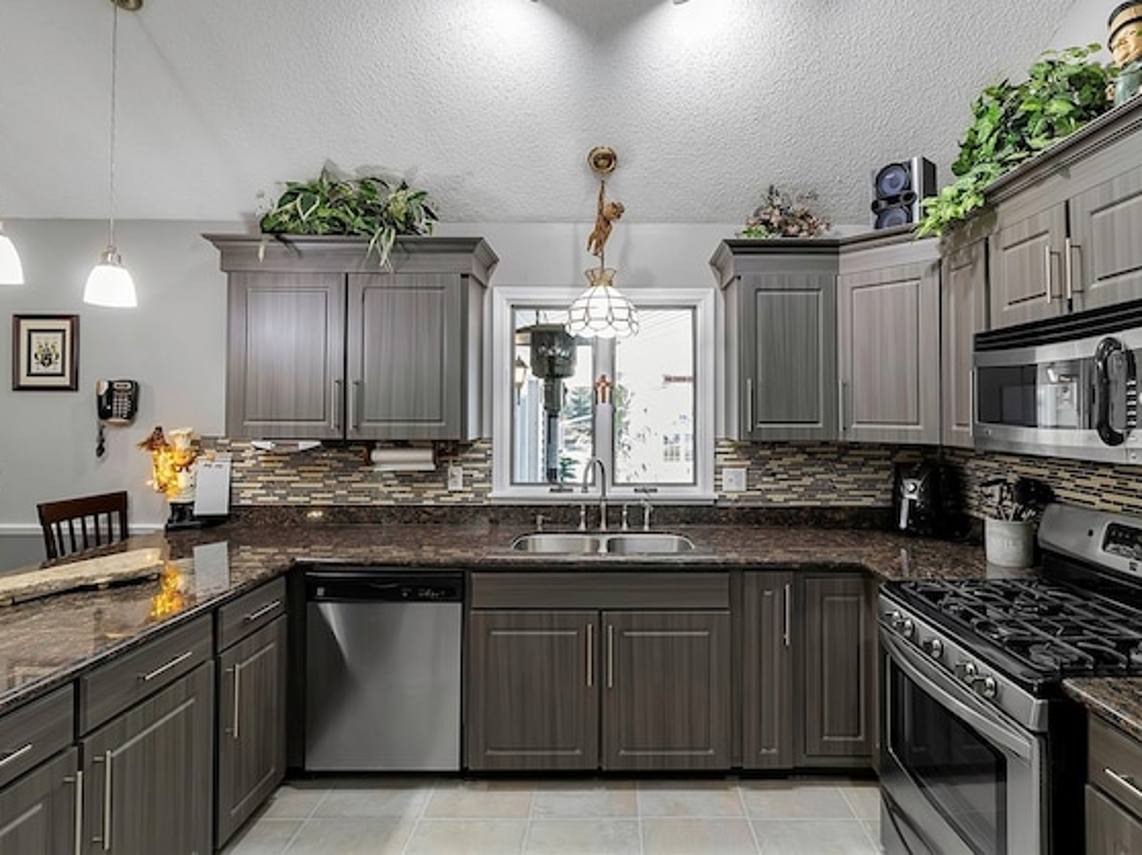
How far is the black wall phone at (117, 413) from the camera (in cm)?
314.3
